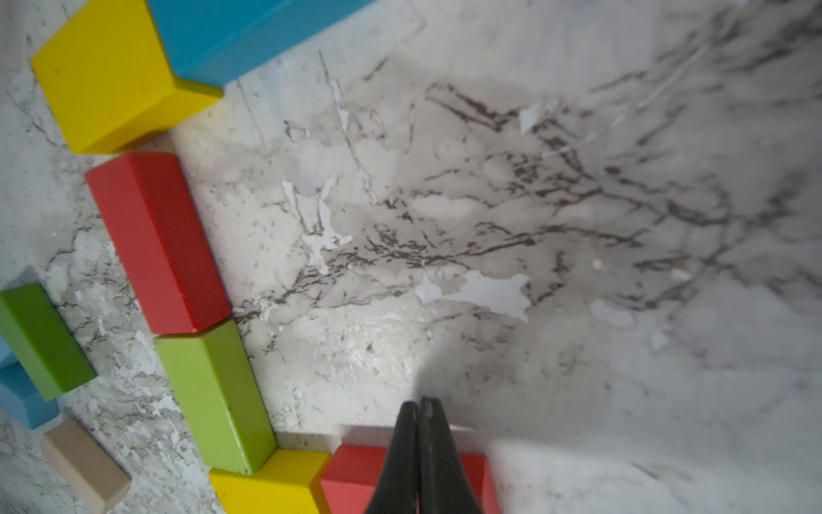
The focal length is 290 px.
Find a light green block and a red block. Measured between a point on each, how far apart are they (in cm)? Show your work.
Light green block: at (206, 365), depth ≈ 10.9 cm
Red block: at (138, 186), depth ≈ 9.4 cm
Difference in the image plane ≈ 6.1 cm
Depth difference = 10.9 − 9.4 = 1.5 cm
Straight-line distance = √(difference in the image plane² + depth difference²) = √(6.1² + 1.5²) = 6.3 cm
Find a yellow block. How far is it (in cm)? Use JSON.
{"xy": [118, 97], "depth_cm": 8.6}
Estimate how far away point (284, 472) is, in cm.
11.8
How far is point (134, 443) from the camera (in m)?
0.180
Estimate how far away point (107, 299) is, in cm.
14.7
